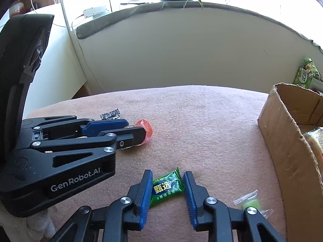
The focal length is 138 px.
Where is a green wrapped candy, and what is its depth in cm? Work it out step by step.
Location: (168, 189)
Edge pixels: (159, 177), (168, 198)
Size in the image = √((168 − 159)² + (198 − 177)²) = 23 px
True size ≈ 2.0 cm
Depth = focal length × true size / size in the image = 138 × 2.0 / 23 = 12.0 cm
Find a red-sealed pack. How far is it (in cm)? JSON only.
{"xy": [146, 129], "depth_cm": 14.7}
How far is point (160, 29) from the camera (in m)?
0.404
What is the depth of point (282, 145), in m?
0.094
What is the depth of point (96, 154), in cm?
7.4
